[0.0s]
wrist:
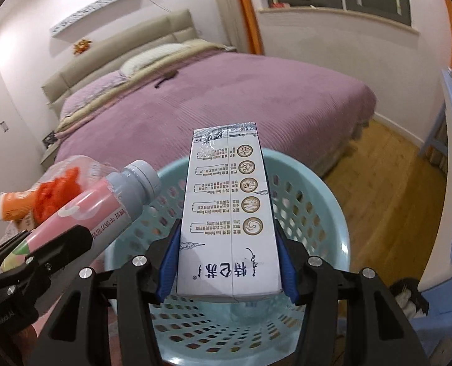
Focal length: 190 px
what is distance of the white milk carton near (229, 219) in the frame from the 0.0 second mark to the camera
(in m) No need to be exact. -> 0.10 meters
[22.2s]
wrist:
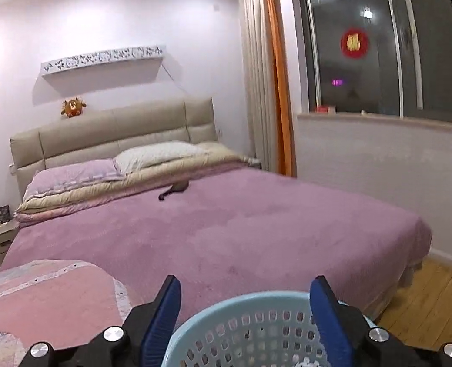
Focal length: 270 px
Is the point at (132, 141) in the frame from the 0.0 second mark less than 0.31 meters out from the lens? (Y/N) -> N
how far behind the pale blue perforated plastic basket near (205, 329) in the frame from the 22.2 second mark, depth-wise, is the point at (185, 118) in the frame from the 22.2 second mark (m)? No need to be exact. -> 2.12 meters
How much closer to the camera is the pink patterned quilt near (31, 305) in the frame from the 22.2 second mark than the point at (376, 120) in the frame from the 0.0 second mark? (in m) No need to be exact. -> 0.89 meters
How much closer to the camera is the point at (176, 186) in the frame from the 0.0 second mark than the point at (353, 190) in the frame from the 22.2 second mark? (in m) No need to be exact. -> 1.68 meters
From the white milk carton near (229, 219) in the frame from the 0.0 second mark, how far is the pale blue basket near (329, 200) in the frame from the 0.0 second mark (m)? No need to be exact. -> 0.12 meters
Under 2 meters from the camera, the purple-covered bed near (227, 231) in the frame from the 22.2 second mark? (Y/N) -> Y
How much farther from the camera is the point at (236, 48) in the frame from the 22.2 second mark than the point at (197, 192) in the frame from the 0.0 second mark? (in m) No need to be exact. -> 2.61 meters
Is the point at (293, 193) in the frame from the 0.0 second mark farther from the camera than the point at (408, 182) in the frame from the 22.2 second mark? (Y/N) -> N
